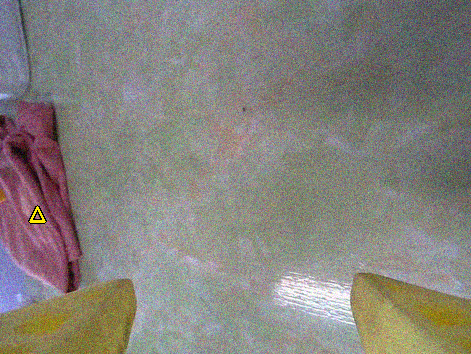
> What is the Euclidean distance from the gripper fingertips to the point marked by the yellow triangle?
About 379 mm
